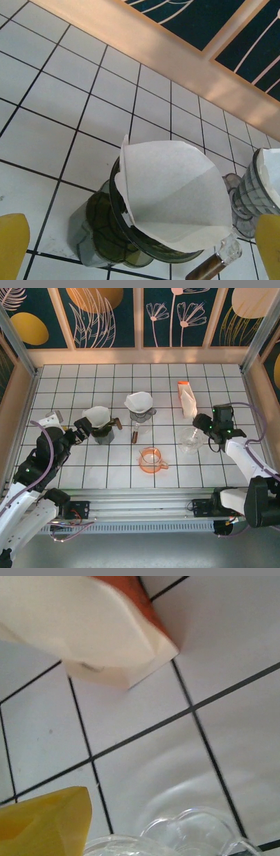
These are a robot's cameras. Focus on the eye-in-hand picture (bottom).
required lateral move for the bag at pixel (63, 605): left
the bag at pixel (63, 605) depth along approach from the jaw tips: 0.094 metres
